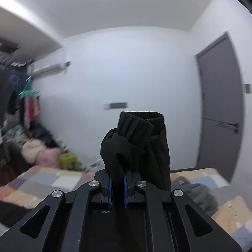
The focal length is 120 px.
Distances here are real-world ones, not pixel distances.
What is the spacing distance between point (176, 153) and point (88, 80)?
177.1cm

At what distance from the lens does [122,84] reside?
1.625 metres

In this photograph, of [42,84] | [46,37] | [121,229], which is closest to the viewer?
[121,229]

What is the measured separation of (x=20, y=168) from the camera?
118.4 centimetres

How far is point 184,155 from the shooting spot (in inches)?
68.76

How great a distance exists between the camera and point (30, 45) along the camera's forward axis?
3.679 ft

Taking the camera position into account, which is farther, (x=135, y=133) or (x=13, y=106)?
(x=13, y=106)

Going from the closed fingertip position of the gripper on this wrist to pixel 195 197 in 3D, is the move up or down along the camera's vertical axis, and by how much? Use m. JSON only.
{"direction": "down", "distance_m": 0.299}

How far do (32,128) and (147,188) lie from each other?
2.106 metres

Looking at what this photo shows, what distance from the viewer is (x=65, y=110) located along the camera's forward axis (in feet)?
5.579

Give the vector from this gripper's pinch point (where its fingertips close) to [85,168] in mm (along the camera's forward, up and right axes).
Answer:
(1593, -627, -613)

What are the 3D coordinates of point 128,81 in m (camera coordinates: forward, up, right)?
(1.616, 0.633, 0.043)

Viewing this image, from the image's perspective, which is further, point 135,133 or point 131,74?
point 131,74

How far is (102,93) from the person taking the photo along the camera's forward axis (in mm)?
1652

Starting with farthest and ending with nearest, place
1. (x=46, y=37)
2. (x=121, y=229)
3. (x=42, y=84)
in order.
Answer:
(x=42, y=84) > (x=46, y=37) > (x=121, y=229)

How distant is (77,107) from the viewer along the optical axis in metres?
1.689

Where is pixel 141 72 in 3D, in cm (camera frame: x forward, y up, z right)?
(158.7, 77.1, 23.7)

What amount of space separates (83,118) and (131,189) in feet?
5.803

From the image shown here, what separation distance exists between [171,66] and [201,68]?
1.786ft

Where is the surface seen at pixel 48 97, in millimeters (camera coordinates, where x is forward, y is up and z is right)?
(1672, 501, -1294)

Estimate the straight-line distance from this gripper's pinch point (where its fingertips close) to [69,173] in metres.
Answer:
0.929

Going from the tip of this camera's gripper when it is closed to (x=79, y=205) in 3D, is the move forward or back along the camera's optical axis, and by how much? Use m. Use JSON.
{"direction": "back", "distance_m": 0.074}

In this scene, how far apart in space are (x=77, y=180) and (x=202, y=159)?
1.864m

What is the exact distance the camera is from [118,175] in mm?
92

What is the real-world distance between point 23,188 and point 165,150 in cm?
100.0

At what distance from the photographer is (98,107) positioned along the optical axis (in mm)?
1684
